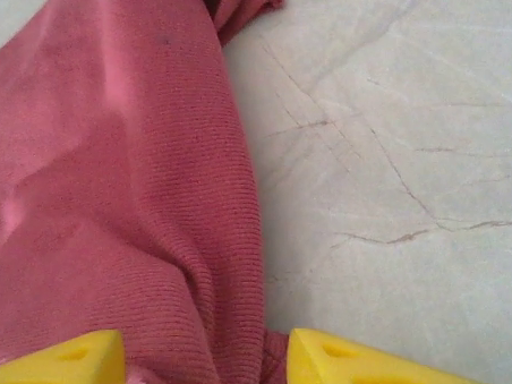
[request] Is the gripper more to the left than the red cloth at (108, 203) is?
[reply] no
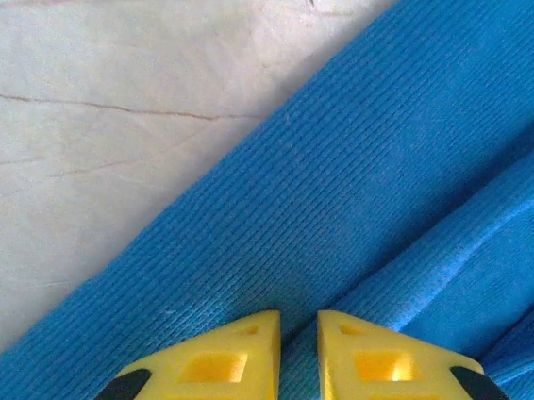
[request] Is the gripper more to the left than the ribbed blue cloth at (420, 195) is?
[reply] yes
